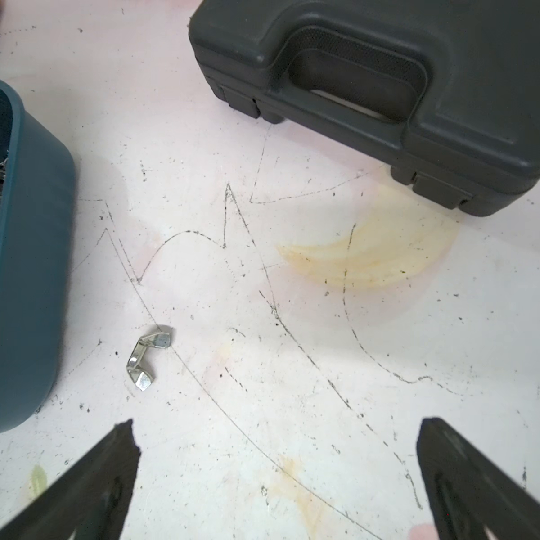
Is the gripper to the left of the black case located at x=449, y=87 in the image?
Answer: yes
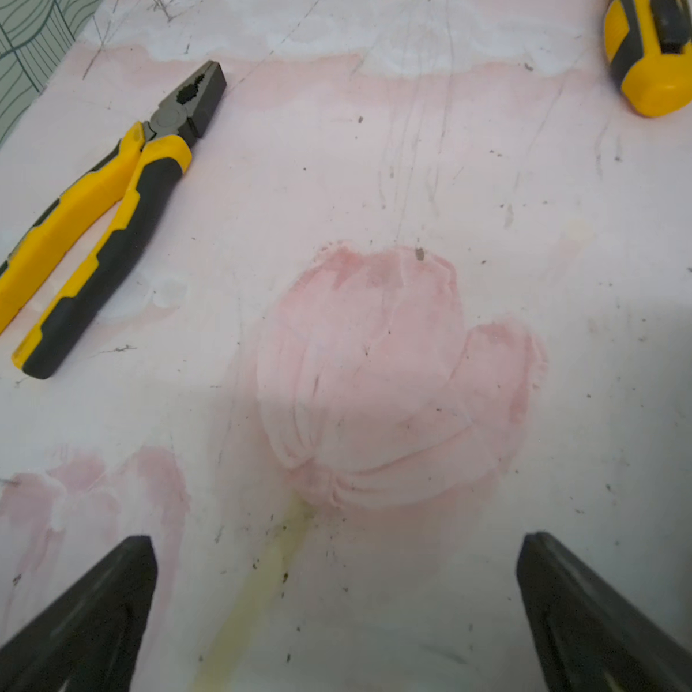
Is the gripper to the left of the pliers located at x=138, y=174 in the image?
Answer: no
